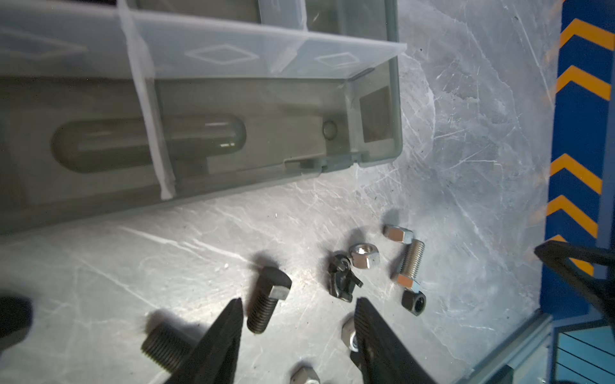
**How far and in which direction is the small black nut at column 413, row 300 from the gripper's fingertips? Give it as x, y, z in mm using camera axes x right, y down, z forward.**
(126, 65, 143)

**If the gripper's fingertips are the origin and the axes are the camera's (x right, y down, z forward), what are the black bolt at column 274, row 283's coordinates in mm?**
(-17, 10, 53)

